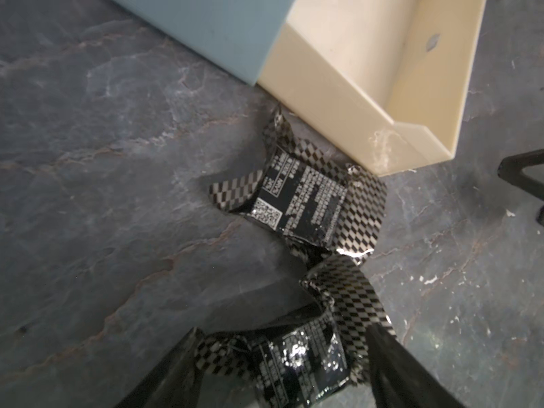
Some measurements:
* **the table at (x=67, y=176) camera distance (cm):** 9.0
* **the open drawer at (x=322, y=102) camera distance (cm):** 10.1
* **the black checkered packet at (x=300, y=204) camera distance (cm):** 10.3
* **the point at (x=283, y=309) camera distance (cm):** 11.4
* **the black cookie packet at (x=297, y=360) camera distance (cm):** 9.0
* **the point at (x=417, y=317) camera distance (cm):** 14.5
